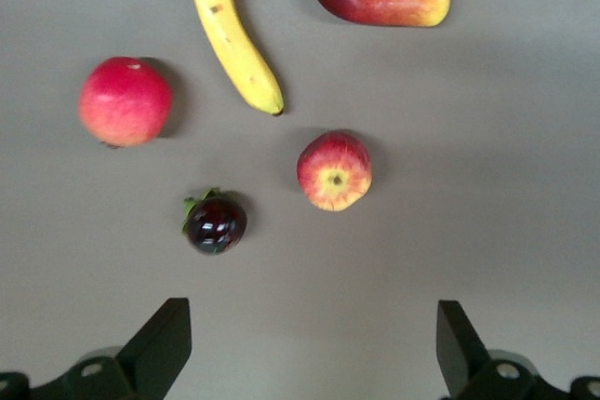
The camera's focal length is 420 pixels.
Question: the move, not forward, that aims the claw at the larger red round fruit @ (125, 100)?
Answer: 0.173 m left / 0.099 m up

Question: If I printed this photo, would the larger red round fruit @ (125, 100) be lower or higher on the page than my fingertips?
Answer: higher

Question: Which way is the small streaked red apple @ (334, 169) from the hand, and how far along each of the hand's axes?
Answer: 0.005 m right / 0.039 m up / 0.213 m forward

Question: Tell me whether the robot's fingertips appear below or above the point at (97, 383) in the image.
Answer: above

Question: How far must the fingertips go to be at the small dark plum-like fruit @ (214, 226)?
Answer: 0.273 m

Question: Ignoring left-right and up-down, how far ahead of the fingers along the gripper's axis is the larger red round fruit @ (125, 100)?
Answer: 0.201 m

